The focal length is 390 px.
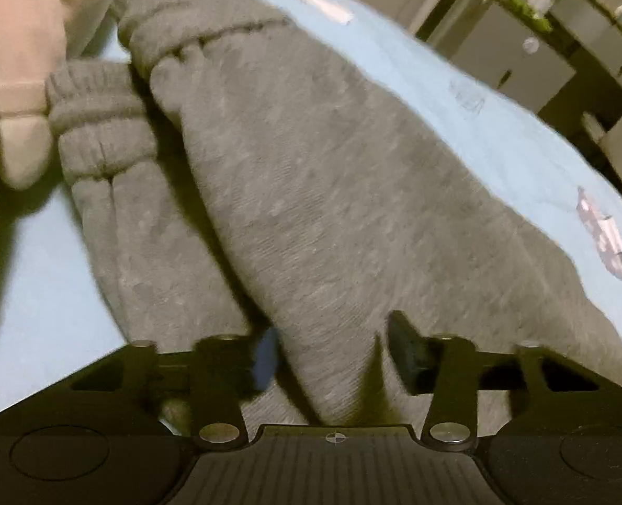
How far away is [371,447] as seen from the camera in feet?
0.20

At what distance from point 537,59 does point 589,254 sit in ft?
3.68

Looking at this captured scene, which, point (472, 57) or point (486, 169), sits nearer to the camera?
point (486, 169)

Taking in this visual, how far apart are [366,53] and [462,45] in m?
1.08

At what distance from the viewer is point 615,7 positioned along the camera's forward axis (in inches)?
40.73

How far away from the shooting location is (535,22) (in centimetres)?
108.2

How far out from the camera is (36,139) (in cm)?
12.2

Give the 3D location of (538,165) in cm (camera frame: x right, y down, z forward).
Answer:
(26.3, -9.9, 39.5)

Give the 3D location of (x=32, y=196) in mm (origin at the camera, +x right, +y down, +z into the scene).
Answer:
(-131, -24, 150)

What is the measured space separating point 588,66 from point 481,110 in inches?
47.01

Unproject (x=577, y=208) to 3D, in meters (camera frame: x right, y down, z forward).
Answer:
(0.316, -0.048, 0.391)

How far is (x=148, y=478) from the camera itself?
1.98 inches

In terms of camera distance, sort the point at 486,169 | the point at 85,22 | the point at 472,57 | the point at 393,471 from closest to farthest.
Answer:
the point at 393,471 → the point at 85,22 → the point at 486,169 → the point at 472,57

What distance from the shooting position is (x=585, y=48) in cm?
101.7

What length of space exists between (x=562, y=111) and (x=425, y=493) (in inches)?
64.65

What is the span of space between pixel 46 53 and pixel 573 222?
469 mm

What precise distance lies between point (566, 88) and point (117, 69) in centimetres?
157.2

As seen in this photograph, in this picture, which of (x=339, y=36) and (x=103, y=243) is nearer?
(x=103, y=243)

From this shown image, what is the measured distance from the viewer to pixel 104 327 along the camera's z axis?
140 mm

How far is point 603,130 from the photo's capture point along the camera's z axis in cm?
115.8

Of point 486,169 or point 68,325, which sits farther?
point 486,169

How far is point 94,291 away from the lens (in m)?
0.14

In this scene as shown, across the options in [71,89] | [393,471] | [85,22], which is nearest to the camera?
[393,471]
